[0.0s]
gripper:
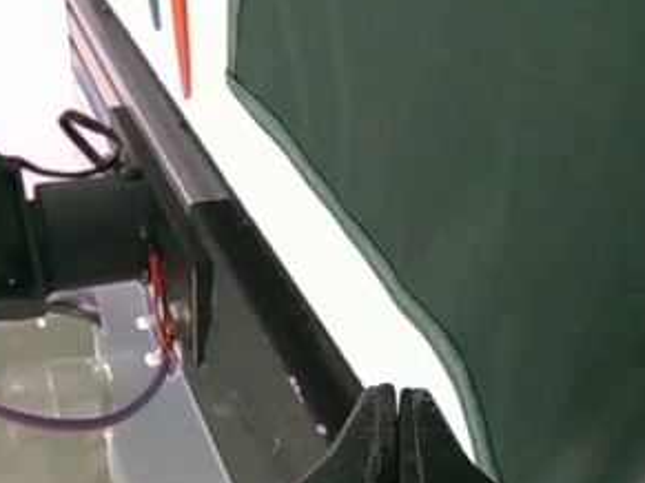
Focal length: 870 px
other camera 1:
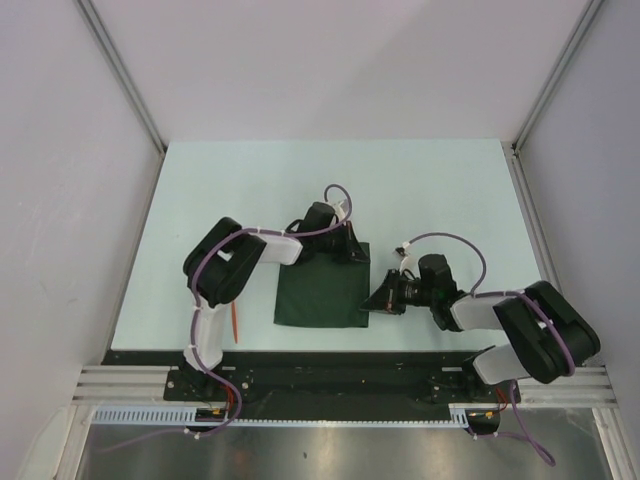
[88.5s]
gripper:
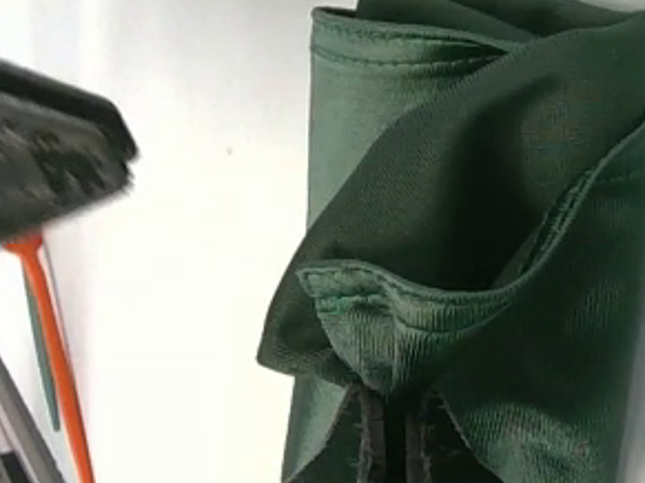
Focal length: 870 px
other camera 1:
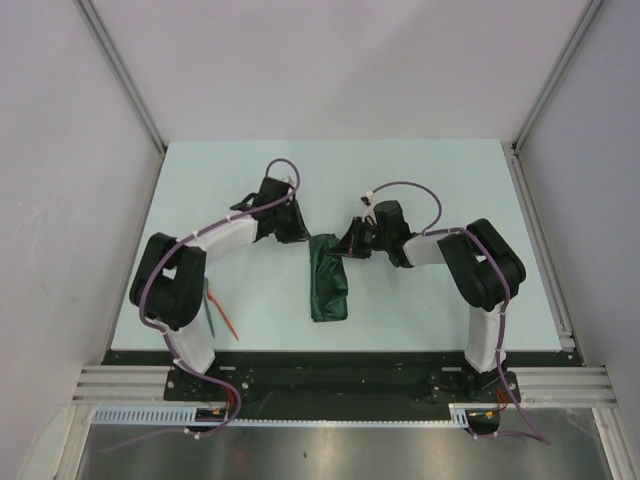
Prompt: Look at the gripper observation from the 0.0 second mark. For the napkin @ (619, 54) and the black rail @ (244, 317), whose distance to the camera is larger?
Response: The black rail is the more distant one.

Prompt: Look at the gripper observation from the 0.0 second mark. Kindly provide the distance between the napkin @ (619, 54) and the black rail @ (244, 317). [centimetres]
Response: Just about 27.0 cm.

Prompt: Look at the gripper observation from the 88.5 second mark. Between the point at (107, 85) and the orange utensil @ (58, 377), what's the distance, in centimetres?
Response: About 16.5 cm.

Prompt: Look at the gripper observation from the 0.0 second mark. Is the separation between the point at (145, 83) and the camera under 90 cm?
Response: Yes

